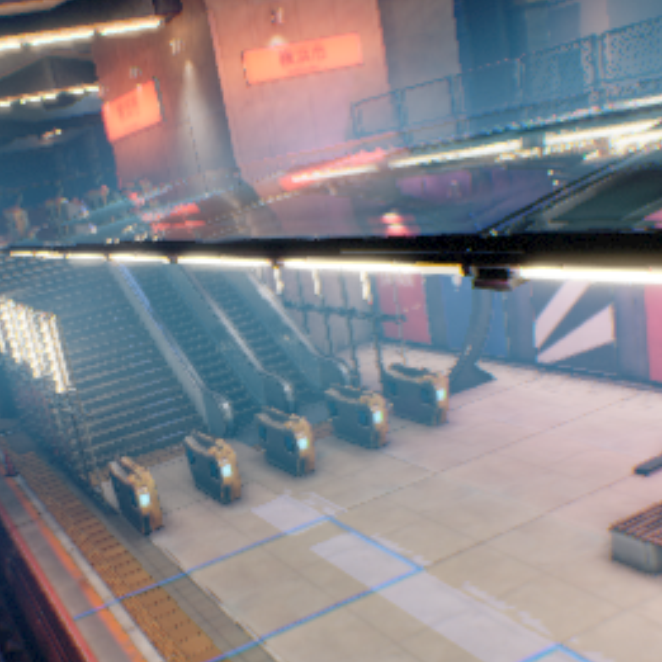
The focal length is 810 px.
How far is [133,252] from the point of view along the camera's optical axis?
361 inches

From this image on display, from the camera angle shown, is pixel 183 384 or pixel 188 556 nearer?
pixel 188 556

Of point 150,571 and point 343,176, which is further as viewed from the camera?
point 150,571

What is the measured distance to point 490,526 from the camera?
15466 mm

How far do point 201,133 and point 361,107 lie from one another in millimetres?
5676

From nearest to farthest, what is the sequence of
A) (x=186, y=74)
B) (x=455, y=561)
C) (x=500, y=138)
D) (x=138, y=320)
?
(x=500, y=138), (x=455, y=561), (x=138, y=320), (x=186, y=74)

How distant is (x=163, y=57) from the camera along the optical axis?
30.1m

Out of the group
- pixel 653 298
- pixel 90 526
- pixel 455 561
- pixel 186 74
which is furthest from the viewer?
pixel 186 74

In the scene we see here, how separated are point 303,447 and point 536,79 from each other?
888 inches

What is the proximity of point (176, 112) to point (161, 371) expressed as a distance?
11.0 metres

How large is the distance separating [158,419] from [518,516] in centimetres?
1143

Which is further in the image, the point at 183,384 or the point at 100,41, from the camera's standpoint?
the point at 100,41

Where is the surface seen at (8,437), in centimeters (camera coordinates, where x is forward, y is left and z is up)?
(2629, 1113, -369)

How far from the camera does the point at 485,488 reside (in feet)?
56.1

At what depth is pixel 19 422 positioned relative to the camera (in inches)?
1104

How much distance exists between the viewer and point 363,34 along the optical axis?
29.7 metres

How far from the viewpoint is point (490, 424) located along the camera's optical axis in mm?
20663

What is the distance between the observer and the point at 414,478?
59.4ft

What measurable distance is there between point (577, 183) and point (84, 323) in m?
22.6

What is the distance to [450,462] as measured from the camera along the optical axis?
18.7 meters

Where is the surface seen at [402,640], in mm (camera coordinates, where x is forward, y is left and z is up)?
(12214, -1003, -4696)

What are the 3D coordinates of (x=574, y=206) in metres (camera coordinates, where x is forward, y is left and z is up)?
(5.01, -1.33, 0.68)

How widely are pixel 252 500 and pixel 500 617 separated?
7.04 m
